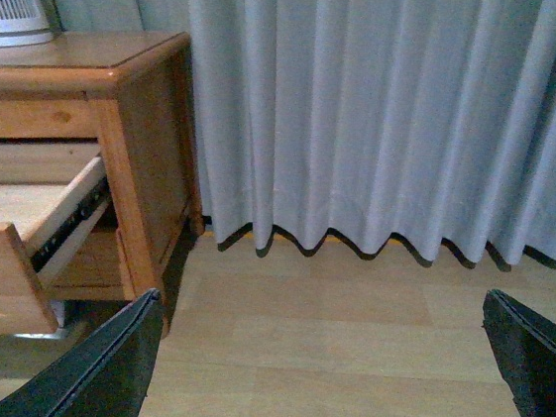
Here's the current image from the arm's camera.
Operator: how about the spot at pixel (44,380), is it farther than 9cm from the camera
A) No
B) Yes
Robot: A) No
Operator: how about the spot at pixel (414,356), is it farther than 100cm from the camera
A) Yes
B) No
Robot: B) No
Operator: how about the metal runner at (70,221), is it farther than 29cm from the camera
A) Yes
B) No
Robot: A) Yes
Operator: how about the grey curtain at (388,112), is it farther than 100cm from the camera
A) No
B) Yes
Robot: A) No
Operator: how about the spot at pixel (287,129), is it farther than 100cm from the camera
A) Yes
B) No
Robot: B) No
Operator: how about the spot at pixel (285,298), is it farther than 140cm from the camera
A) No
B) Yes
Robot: A) No
